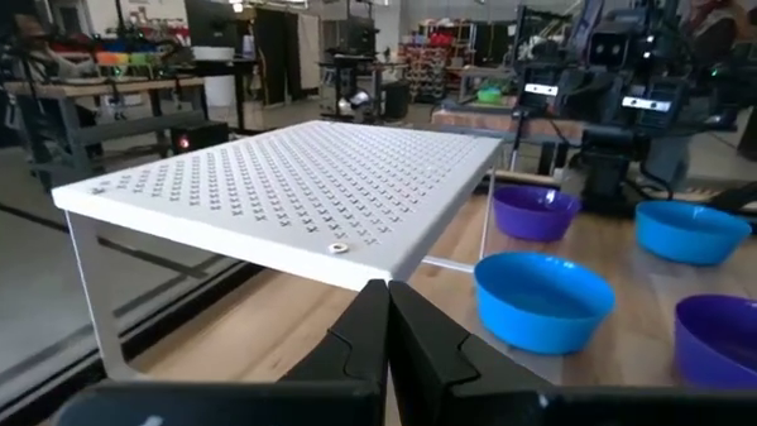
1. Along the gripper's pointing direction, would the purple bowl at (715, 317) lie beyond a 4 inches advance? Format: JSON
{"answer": true}
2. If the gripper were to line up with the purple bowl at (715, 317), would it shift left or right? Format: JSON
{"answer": "right"}
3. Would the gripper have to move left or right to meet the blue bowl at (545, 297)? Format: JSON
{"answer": "right"}
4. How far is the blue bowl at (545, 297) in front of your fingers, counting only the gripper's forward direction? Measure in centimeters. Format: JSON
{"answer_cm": 27.4}
